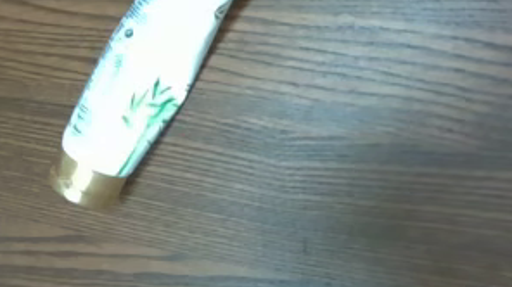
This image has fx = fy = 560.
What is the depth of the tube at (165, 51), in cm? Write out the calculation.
Real span ≈ 5.5 cm
Edges: (118, 27), (198, 68)
Span in pixels = √((198 − 118)² + (68 − 27)²) = 90 px
Distance = focal length × real span ÷ span in pixels = 560 × 5.5 ÷ 90 = 34.2 cm
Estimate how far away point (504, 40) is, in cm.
31.1
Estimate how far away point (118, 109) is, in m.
0.338
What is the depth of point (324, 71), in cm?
34.2
